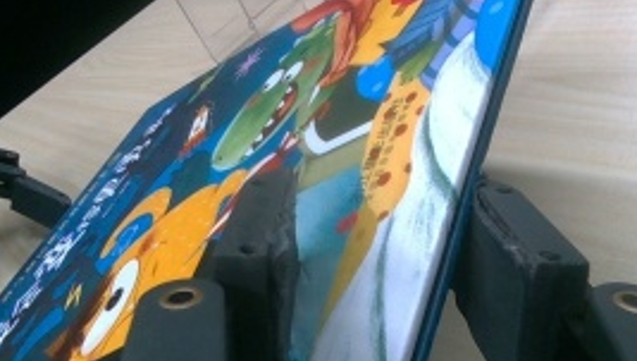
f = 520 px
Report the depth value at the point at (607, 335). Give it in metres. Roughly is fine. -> Approximately 0.06 m.
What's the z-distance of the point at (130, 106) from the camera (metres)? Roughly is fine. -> Approximately 0.45 m.
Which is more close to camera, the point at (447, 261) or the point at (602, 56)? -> The point at (447, 261).
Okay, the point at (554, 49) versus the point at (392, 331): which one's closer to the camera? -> The point at (392, 331).
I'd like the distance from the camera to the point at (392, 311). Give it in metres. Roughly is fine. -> Approximately 0.08 m.
